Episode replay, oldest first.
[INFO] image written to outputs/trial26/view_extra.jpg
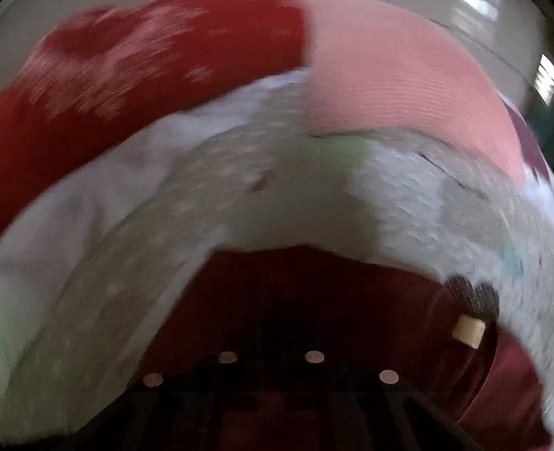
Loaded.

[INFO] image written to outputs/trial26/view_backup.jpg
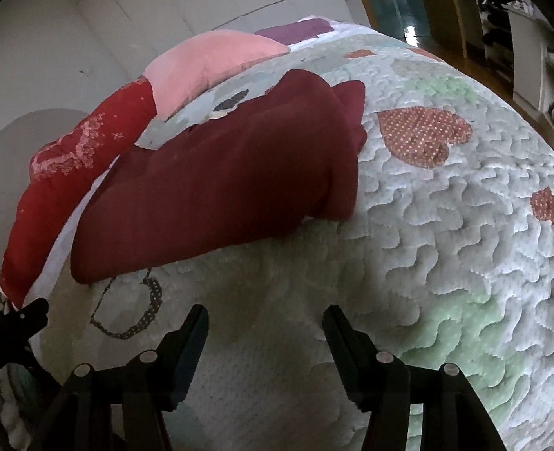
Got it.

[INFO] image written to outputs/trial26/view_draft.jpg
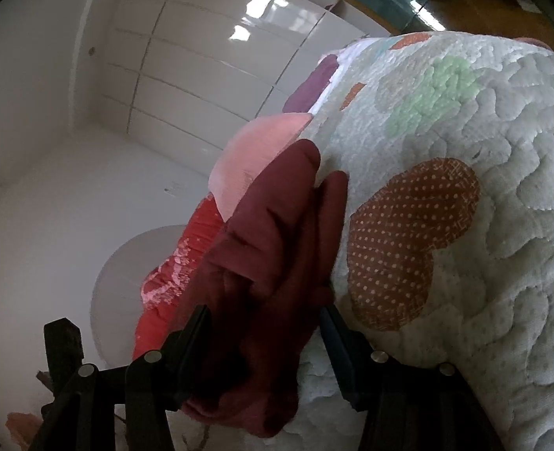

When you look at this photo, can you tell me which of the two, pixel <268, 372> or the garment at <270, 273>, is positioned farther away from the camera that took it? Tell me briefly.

the garment at <270, 273>

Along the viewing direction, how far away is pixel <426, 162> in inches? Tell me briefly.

About 4.4 inches from the camera.

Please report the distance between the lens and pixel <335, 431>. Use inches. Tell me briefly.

About 3.0 inches.

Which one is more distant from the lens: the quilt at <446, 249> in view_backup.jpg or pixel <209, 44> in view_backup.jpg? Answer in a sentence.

Pixel <209, 44> in view_backup.jpg is farther.

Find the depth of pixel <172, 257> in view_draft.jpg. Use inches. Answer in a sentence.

The camera is 34.0 inches from pixel <172, 257> in view_draft.jpg.

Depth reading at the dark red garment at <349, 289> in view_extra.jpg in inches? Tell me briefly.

Somewhere near 6.3 inches.

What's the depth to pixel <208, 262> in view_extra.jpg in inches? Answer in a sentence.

It's about 6.9 inches away.

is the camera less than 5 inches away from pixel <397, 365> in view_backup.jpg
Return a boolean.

true

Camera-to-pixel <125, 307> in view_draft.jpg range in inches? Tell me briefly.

Somewhere near 54.8 inches.

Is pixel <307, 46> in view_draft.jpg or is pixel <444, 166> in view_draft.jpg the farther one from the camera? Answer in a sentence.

Pixel <307, 46> in view_draft.jpg is farther.

